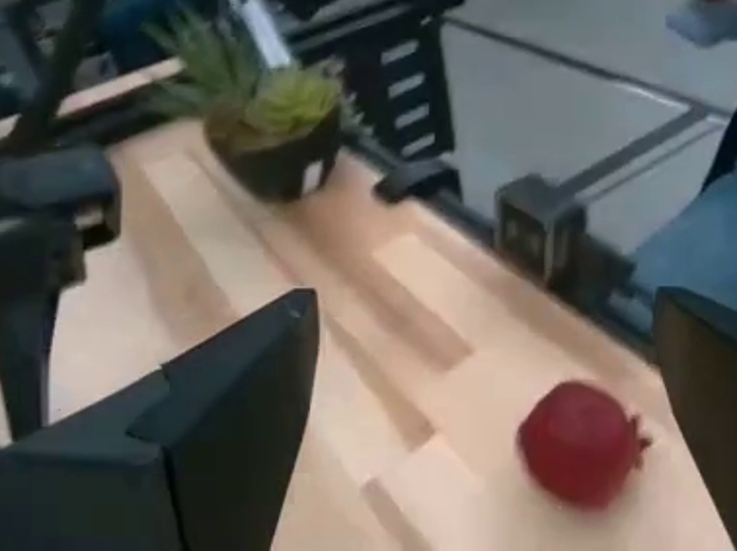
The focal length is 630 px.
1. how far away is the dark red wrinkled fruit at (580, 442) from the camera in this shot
23.4cm
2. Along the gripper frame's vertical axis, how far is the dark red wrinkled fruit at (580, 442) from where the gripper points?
10.7cm down
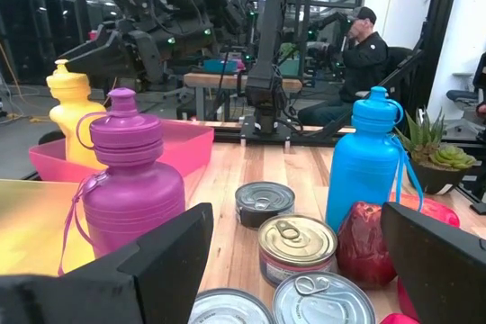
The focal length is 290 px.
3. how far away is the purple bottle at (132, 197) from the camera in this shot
19.8cm
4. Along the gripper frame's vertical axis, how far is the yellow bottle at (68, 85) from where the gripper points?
2.4cm up
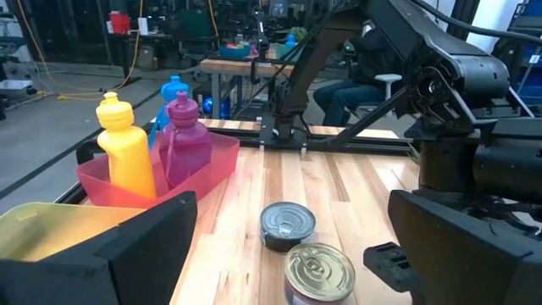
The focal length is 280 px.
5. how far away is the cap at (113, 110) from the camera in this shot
38.9cm
